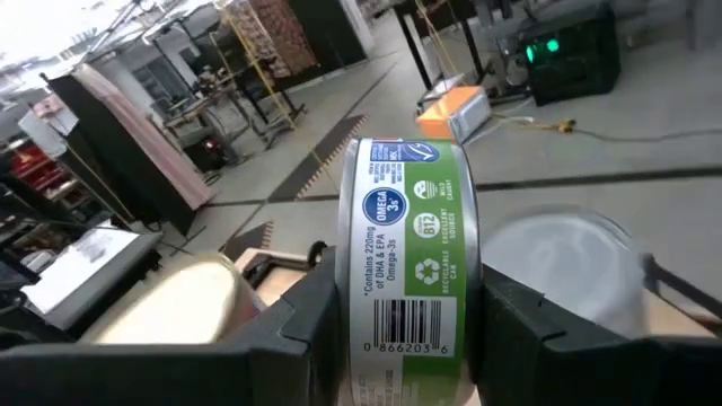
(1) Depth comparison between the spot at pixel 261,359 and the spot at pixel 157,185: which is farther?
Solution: the spot at pixel 157,185
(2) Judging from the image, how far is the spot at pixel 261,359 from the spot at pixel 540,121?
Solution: about 2.77 m
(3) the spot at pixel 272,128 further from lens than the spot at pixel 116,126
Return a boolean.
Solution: true
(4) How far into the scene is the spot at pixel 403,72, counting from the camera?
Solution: about 4.71 m
